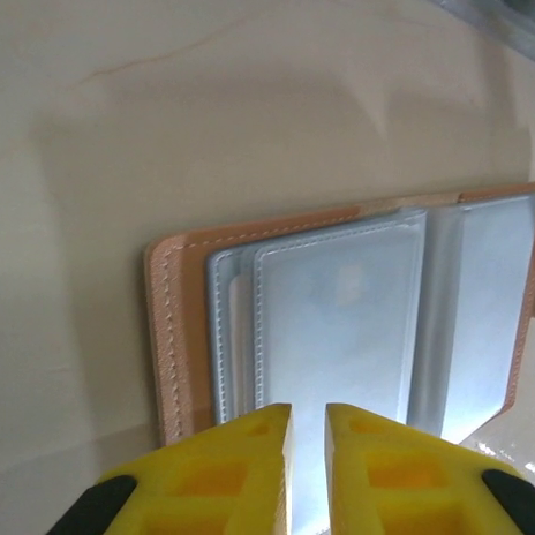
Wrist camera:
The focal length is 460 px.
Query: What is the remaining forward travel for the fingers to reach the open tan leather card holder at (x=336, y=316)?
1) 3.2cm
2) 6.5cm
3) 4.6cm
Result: 1)
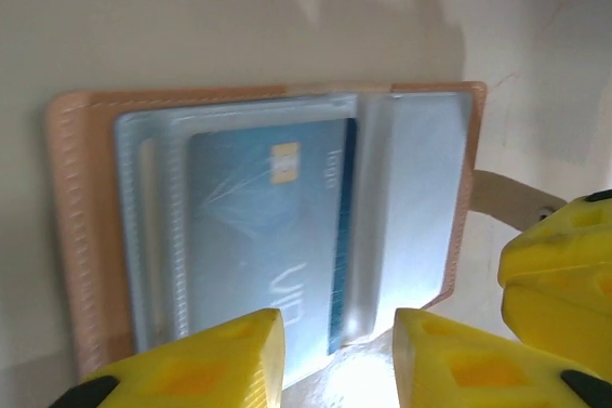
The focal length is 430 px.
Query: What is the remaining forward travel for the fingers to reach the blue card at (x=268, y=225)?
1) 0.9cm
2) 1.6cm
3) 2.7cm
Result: 3)
